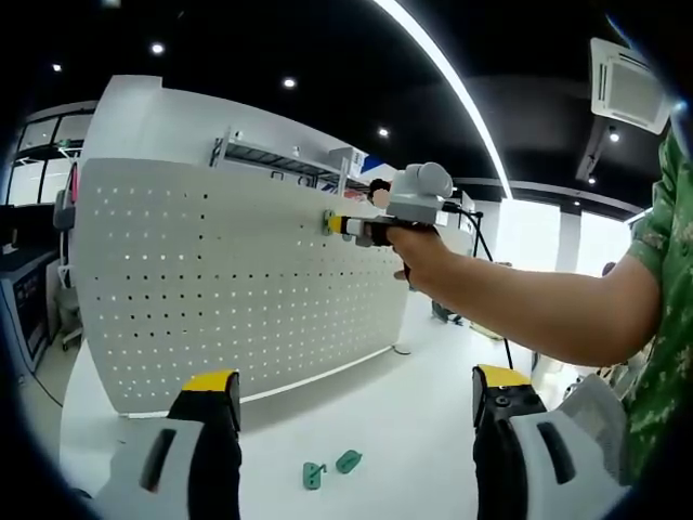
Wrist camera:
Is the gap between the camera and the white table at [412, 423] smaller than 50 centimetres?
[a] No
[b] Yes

[b] Yes

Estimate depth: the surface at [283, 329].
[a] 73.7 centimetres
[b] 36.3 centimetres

[b] 36.3 centimetres

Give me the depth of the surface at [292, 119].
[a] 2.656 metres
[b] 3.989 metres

[a] 2.656 metres

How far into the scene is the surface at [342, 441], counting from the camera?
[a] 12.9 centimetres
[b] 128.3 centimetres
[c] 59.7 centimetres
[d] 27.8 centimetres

[d] 27.8 centimetres

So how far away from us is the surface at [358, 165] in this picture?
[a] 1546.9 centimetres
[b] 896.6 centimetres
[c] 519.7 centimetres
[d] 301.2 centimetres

[d] 301.2 centimetres

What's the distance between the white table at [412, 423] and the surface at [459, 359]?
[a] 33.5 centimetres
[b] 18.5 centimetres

[a] 33.5 centimetres

